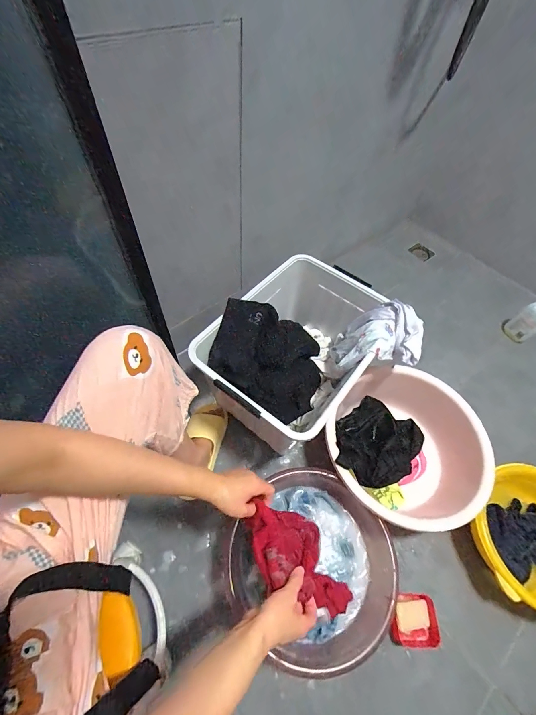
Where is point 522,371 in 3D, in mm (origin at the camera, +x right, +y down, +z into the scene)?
(869, 47, 1056)

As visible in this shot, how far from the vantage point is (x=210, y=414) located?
0.840 metres

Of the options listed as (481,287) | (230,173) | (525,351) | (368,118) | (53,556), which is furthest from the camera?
(481,287)

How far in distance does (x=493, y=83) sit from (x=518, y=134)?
7.37 inches

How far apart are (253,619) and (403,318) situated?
24.00 inches

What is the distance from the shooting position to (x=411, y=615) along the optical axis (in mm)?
652

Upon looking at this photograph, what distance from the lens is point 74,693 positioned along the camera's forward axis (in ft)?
1.102

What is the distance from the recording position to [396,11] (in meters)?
0.643

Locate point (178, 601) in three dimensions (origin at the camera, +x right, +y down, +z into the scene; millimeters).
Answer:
(-190, 515, 654)

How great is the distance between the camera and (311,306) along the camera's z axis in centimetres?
92.9

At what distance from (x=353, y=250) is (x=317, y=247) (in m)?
0.170

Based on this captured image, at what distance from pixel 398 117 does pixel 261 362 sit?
2.764 ft

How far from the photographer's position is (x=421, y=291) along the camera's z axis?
129.3 cm

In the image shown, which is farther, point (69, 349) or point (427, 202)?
point (427, 202)

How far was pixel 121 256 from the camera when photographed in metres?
0.479

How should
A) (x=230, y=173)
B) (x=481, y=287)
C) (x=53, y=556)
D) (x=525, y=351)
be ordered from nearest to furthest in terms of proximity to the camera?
(x=53, y=556), (x=230, y=173), (x=525, y=351), (x=481, y=287)

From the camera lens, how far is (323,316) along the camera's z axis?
0.951 meters

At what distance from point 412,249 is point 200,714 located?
58.54 inches

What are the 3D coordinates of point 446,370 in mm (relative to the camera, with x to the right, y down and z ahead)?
(651, 49, 1128)

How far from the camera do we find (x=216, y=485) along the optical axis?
47.3 centimetres

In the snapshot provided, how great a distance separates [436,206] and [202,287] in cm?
98.7

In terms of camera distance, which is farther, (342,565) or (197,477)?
(342,565)

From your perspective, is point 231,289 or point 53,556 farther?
point 231,289
